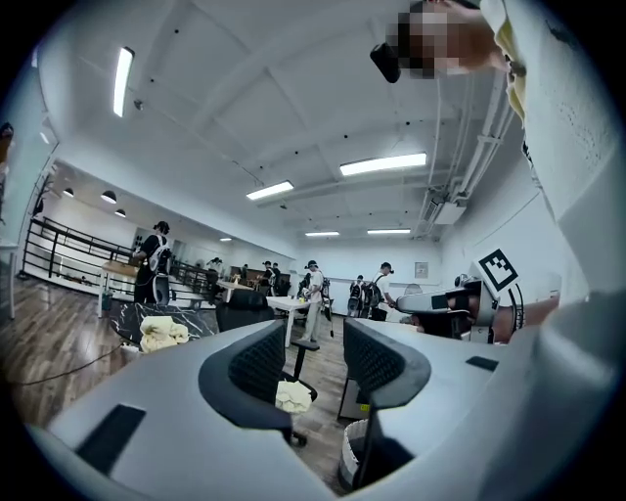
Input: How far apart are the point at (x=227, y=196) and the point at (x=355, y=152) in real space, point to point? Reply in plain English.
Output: They're about 4.24 m apart.
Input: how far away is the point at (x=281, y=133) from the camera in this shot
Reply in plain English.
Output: 2.86 m from the camera.
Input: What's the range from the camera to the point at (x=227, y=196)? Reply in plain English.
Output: Depth: 4.51 m.
